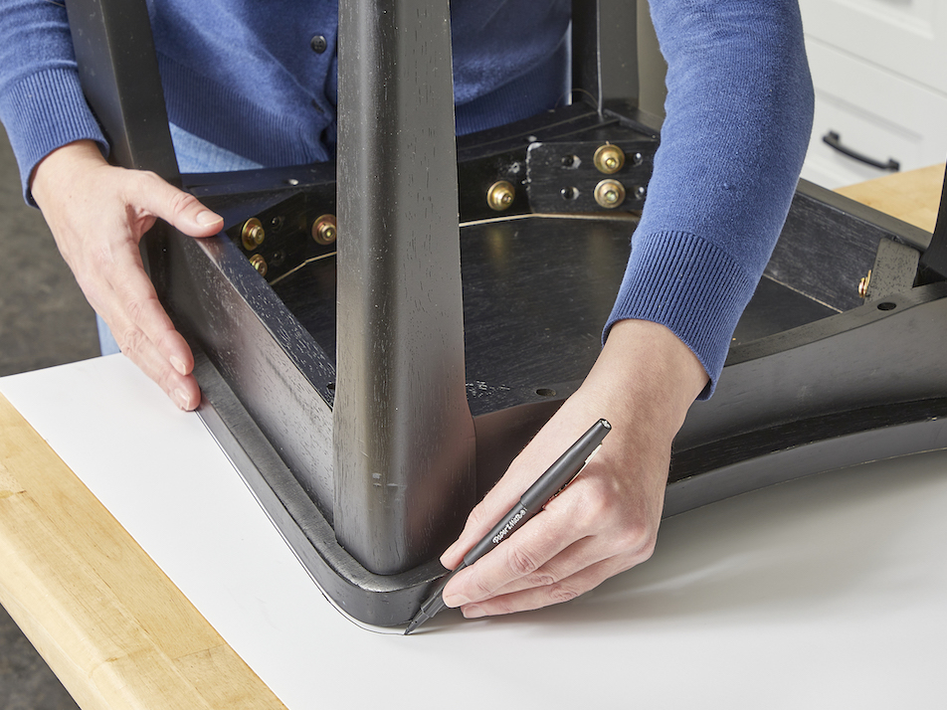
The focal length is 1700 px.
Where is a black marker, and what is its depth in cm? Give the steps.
Location: (521, 511)
Endpoints: (405, 632), (608, 423)
Size in the image = √((608 - 405)² + (632 - 423)²) = 291 px
Physical size ≈ 14.0 cm
Distance = focal length · physical size / size in the image = 1700 · 14.0 / 291 = 81.8 cm
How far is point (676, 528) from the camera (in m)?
0.93
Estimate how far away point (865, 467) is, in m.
0.98
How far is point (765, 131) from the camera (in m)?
0.91
